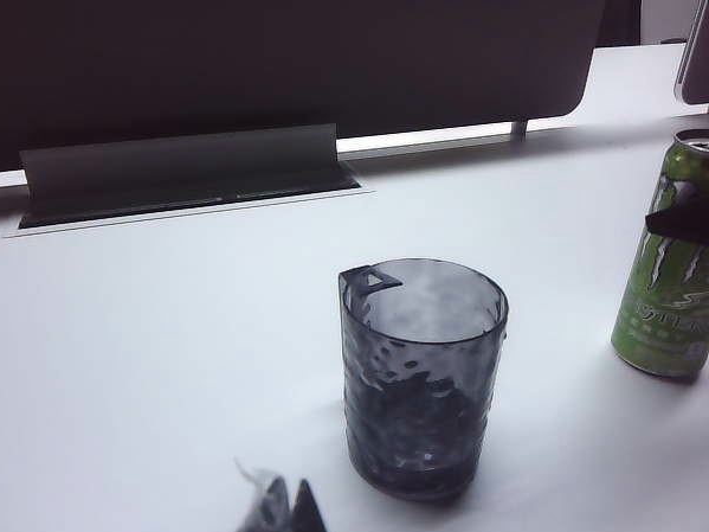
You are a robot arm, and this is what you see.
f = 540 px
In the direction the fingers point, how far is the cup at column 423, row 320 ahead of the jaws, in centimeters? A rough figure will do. 19 cm.
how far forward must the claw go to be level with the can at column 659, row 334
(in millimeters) 214 mm.
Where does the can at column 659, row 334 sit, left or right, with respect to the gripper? Right.
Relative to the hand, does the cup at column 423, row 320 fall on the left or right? Right.
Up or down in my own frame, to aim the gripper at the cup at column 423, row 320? Down.
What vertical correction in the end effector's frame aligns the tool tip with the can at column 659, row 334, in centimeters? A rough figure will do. 11 cm down.
